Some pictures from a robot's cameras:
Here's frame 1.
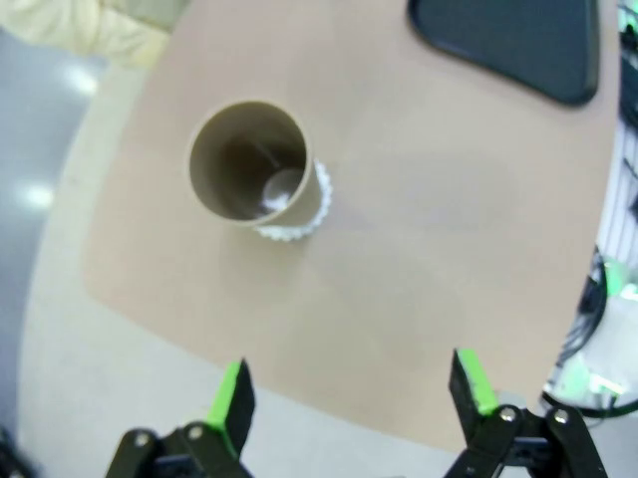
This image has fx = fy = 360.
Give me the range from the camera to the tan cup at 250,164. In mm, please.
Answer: approximately 329 mm
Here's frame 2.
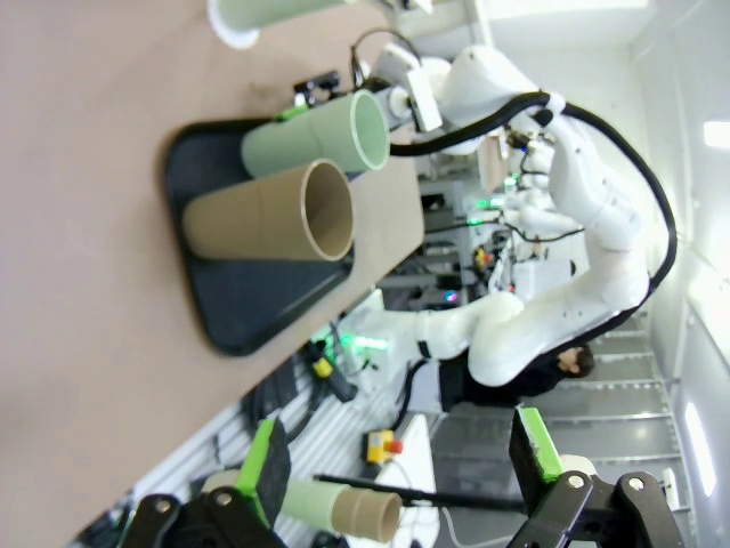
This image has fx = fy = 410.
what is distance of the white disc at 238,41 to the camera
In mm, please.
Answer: approximately 453 mm
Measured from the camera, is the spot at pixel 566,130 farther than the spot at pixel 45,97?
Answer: yes
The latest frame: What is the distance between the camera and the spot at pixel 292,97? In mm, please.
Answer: approximately 561 mm
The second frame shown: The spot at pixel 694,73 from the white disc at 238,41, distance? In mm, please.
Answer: approximately 4305 mm
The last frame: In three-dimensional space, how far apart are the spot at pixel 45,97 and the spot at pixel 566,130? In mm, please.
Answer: approximately 600 mm
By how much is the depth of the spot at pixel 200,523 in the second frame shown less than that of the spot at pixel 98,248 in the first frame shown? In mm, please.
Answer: 332 mm
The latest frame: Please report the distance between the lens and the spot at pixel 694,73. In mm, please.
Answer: approximately 2677 mm
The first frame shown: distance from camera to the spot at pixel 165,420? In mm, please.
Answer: approximately 1310 mm
